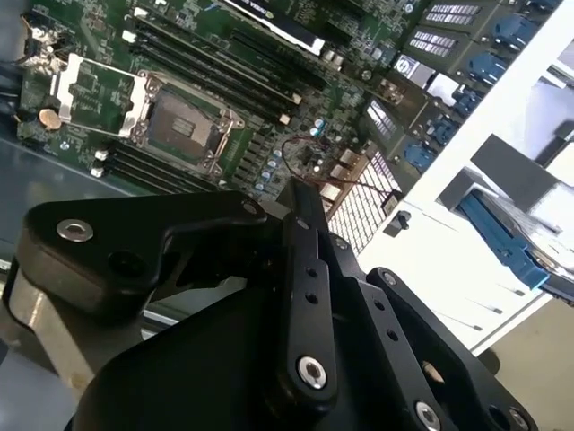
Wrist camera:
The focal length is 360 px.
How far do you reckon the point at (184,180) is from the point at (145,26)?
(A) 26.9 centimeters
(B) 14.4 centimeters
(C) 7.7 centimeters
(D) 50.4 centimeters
B

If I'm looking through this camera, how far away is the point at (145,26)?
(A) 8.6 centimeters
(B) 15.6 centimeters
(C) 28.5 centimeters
C

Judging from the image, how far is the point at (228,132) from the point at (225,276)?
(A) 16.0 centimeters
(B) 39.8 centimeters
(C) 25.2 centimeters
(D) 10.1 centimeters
C

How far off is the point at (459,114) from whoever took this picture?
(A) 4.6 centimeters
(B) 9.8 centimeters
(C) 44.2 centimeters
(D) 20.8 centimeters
D

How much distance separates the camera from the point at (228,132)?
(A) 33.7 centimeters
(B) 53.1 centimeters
A

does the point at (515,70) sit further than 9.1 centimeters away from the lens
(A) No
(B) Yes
B

